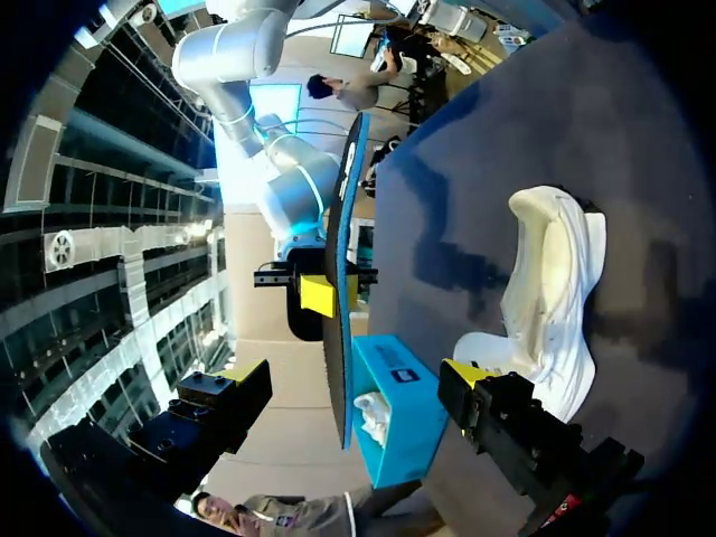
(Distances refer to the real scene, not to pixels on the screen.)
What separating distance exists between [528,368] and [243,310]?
265.7 cm

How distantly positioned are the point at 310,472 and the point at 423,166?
88.89 inches

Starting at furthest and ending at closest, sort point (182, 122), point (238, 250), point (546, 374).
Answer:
point (182, 122) > point (238, 250) > point (546, 374)

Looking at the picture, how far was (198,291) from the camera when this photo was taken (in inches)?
219.62

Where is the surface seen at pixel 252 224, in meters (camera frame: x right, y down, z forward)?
(-1.000, -0.482, 2.105)

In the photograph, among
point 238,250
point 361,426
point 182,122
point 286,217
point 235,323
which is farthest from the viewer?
point 182,122

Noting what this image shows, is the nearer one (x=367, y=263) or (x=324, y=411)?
(x=367, y=263)

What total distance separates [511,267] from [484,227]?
0.093 m

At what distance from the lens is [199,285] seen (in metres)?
5.631

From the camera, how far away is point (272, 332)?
2542 millimetres

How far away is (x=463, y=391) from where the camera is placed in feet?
0.246

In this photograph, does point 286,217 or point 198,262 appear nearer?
point 286,217

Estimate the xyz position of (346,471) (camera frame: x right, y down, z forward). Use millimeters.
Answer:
(-81, 1706, 1518)

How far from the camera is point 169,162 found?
11.867ft

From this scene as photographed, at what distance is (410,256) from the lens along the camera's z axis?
66.2 centimetres

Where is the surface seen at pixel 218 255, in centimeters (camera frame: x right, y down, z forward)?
(-418.3, -56.5, 636.6)

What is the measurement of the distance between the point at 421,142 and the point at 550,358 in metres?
0.614

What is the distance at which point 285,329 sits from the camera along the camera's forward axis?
255.7 cm

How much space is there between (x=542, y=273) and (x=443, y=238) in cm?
32.1

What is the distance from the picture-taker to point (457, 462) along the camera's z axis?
34.2 cm

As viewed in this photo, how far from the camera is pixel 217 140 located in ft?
4.329

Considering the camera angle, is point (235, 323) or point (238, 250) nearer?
point (238, 250)

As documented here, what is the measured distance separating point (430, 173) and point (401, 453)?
0.663 m
